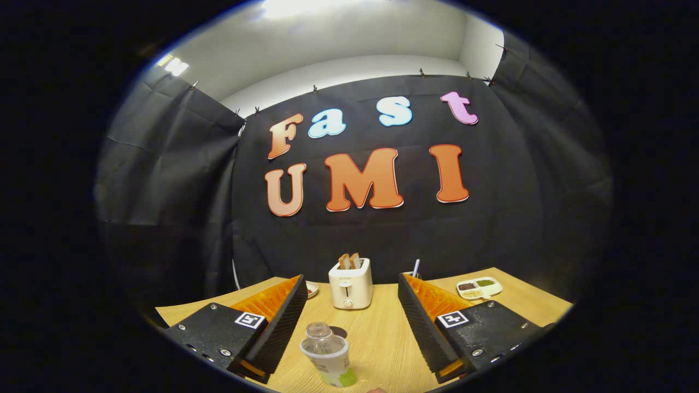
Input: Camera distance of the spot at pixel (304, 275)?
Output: 820 mm
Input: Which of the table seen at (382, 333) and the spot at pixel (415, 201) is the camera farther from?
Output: the spot at pixel (415, 201)
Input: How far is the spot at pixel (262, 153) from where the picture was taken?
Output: 1051 mm
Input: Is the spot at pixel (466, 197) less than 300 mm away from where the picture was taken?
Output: no
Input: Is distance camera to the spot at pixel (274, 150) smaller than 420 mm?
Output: no
